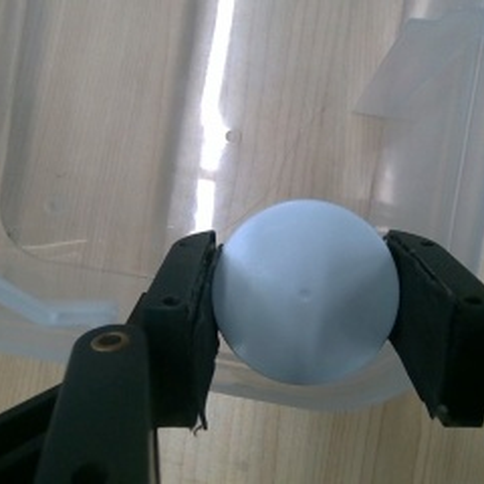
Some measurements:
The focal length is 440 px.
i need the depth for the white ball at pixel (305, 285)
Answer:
3.1 inches
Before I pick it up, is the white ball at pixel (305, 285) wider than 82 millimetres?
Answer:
nope
